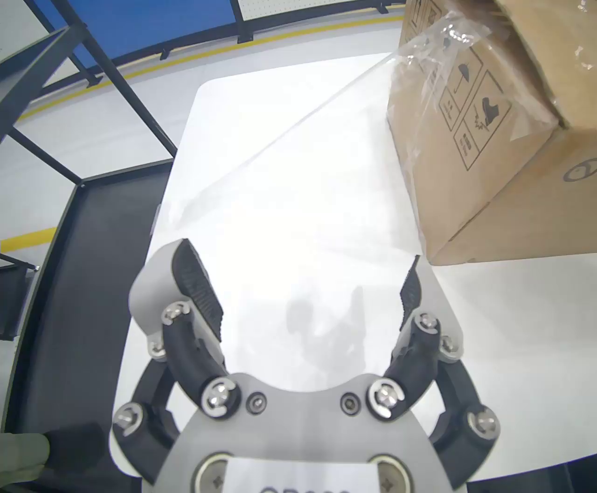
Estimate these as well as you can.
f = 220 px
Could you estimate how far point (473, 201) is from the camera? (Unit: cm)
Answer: Approximately 14.8 centimeters
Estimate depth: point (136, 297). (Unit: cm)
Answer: Approximately 8.2 centimeters
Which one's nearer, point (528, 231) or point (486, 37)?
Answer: Point (486, 37)
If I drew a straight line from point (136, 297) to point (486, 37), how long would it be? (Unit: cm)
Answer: Approximately 22.2 centimeters
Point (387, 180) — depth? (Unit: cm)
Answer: Approximately 27.4 centimeters
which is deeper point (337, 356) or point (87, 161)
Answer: Point (87, 161)
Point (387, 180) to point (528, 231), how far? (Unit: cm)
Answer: Approximately 14.9 centimeters
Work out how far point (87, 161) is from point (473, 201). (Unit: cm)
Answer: Approximately 200.2 centimeters
